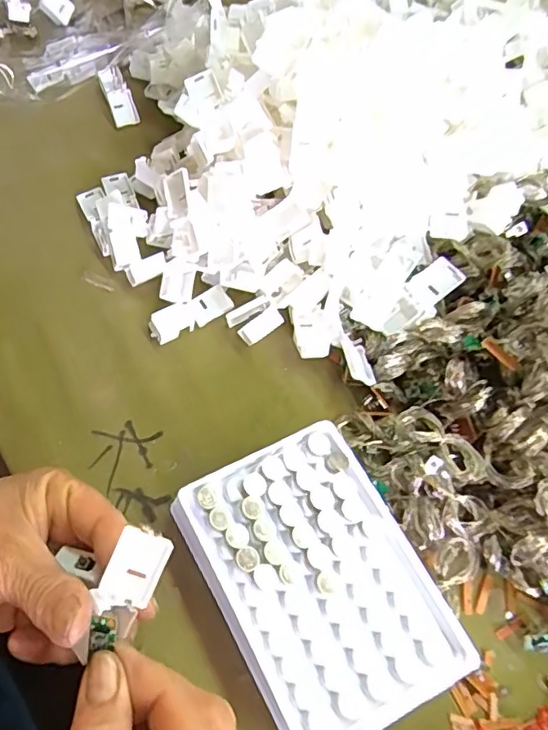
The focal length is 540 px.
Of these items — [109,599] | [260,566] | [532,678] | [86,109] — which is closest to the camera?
[109,599]

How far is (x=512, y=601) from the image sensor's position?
32.7cm

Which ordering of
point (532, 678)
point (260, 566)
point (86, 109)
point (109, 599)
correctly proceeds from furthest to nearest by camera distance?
point (86, 109)
point (532, 678)
point (260, 566)
point (109, 599)

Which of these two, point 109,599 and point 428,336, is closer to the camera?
point 109,599

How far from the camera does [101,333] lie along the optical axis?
33.4cm

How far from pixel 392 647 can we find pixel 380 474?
0.296 feet

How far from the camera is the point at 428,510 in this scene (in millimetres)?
308

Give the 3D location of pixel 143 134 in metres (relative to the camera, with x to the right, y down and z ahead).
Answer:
(-0.103, -0.178, 0.404)

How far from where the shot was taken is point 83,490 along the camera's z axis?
0.761ft

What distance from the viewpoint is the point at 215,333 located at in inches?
13.79

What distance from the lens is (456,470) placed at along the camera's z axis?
1.041 feet

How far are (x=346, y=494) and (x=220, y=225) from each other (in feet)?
0.570

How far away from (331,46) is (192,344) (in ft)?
0.651

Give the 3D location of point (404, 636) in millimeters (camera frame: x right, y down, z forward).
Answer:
(57, 129, 280)

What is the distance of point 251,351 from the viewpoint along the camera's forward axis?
35.4 cm

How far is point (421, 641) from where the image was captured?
281 millimetres

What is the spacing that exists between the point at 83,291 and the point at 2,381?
8.0 cm

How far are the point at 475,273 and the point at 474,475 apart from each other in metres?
0.138

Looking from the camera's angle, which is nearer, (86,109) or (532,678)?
(532,678)

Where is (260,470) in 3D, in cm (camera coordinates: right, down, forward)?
(-1.1, 5.5, 28.8)

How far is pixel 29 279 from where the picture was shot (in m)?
0.335

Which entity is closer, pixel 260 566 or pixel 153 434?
pixel 260 566

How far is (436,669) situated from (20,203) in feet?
1.206
